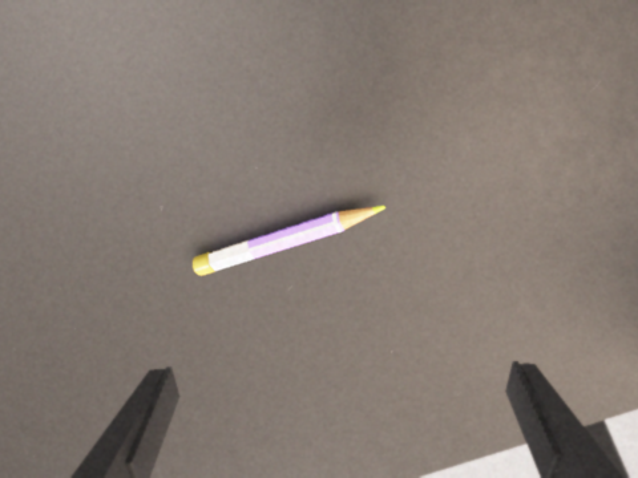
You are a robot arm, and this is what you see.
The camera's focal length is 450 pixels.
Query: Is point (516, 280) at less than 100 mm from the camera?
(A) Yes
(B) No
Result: B
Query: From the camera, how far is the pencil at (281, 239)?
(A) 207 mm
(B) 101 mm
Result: A
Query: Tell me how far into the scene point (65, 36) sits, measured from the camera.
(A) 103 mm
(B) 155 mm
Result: B
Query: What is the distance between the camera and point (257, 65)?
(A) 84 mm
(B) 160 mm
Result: B
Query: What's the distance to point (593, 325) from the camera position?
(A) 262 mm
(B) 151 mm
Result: A
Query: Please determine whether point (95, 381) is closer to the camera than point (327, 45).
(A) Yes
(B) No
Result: B
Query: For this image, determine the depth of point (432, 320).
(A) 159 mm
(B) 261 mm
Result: B
